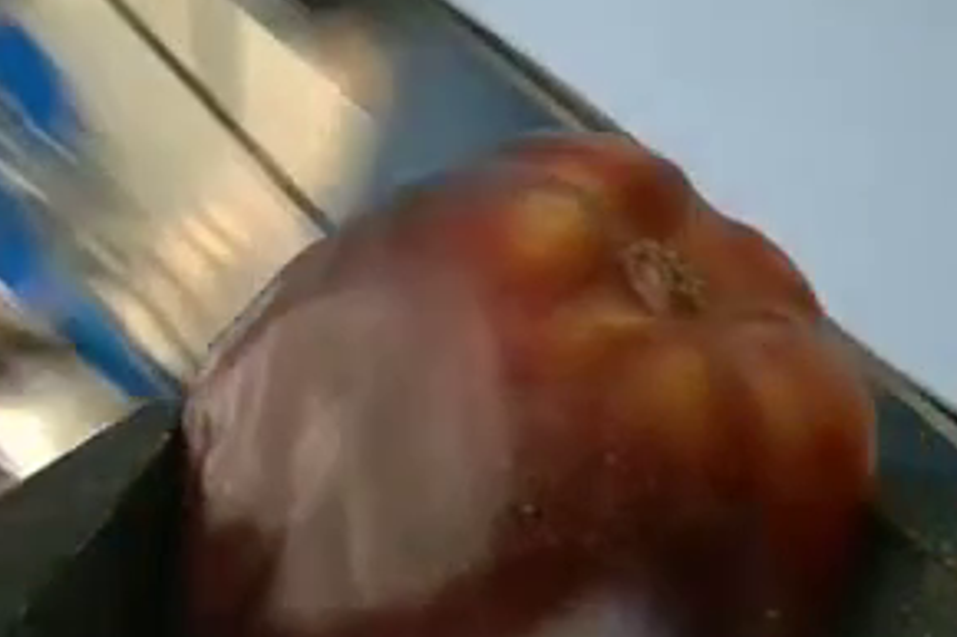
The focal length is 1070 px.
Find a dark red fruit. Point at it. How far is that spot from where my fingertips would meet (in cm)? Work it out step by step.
Where the fingertips would meet: pixel (448, 439), depth: about 10.9 cm
Dark red fruit: pixel (523, 483), depth: about 7.2 cm
Ahead = object depth - fingertip depth = 7.2 - 10.9 = -3.7 cm
Right of the fingertips: about 0.2 cm
Down from the fingertips: about -0.3 cm
Distance = sqrt(ahead^2 + right^2 + down^2) = sqrt((-3.7)^2 + 0.2^2 + (-0.3)^2) = 3.7 cm
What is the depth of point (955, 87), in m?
0.24
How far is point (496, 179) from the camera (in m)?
0.09
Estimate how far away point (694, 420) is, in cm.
7.4
